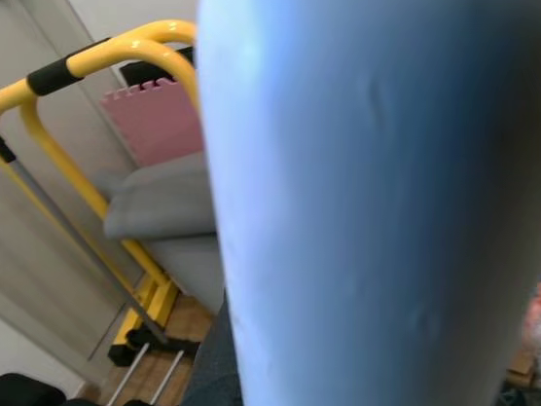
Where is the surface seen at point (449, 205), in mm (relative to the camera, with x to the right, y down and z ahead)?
(30, 1, 65)

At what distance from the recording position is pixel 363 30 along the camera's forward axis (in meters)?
0.062

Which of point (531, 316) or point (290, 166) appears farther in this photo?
point (531, 316)

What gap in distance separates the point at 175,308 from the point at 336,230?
3.729ft

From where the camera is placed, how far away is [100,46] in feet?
2.281

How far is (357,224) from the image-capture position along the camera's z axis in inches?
2.63

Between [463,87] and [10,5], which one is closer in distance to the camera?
[463,87]

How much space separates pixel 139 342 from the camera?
3.283 feet

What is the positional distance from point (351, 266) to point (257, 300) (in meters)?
0.021

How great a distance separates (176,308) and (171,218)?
0.335m

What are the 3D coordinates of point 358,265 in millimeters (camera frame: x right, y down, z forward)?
(16, 11, 69)

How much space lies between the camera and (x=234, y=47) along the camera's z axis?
0.234ft

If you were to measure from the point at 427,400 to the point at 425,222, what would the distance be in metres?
0.040

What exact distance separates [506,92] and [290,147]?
37 millimetres

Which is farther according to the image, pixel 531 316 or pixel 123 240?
pixel 123 240

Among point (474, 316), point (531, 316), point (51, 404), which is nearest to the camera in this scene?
point (474, 316)

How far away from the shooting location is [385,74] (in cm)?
6.3

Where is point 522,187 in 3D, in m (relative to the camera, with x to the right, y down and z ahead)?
(0.045, -0.003, 0.068)

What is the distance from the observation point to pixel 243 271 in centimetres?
5.7

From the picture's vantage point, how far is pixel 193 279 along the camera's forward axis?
3.165ft

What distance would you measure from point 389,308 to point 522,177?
3.3 centimetres

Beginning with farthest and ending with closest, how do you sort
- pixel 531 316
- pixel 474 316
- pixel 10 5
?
pixel 10 5
pixel 531 316
pixel 474 316

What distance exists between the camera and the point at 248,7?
7.0 cm
